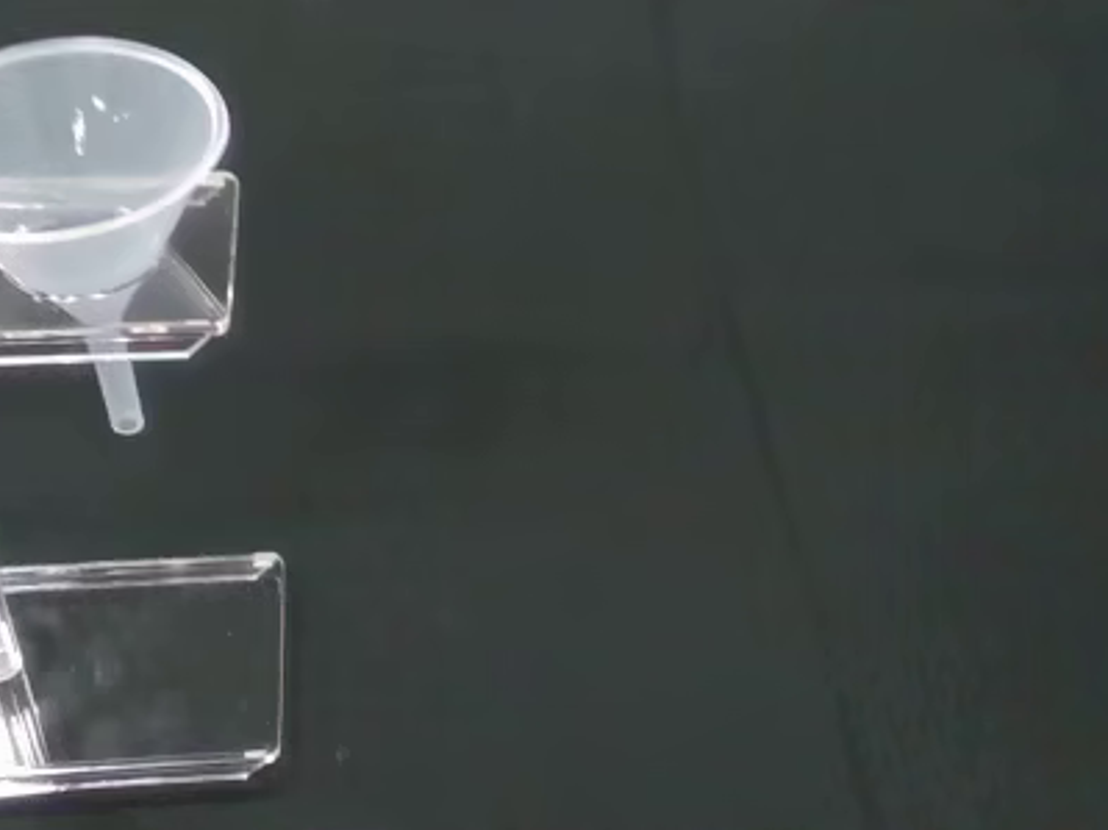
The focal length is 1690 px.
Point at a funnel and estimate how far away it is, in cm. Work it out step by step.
Pixel: (59, 167)
Edges: (10, 279), (209, 82)
Apparent span = sqrt((209 - 10)^2 + (279 - 82)^2) = 280 px
Real span ≈ 7.7 cm
Depth = focal length * real span / apparent span = 1690 * 7.7 / 280 = 46.5 cm
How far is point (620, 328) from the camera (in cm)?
75.1
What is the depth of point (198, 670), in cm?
60.7
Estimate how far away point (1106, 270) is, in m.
0.784
